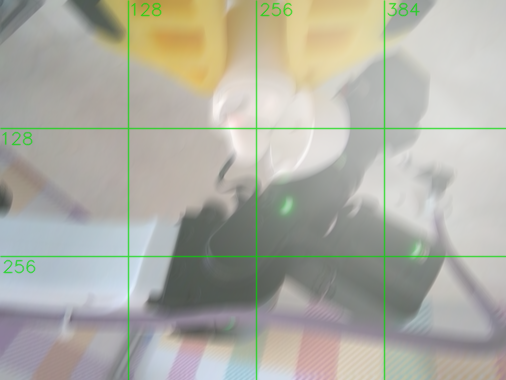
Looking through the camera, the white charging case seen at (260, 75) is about 75 millimeters away.
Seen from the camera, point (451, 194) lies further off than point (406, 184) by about 137 millimeters.
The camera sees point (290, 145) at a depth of 104 millimeters.
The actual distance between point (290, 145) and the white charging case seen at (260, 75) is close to 34 millimeters.
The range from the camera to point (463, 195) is 393 millimeters.
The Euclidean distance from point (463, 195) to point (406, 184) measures 192 millimeters.
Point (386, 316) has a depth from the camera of 179 millimeters.
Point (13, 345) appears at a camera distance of 695 millimeters.
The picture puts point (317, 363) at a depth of 641 millimeters.
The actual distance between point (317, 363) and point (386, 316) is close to 547 millimeters.
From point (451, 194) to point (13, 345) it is 921 millimeters.
